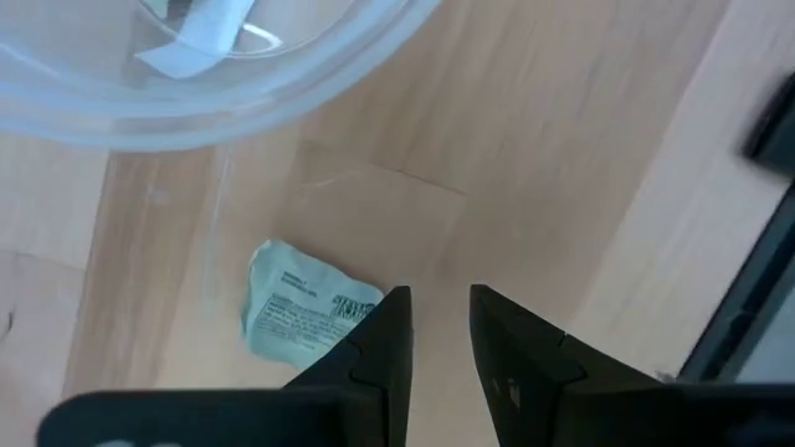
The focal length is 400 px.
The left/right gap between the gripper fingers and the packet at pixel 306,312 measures 37 millimeters left.
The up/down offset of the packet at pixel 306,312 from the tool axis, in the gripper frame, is 7 millimeters down.
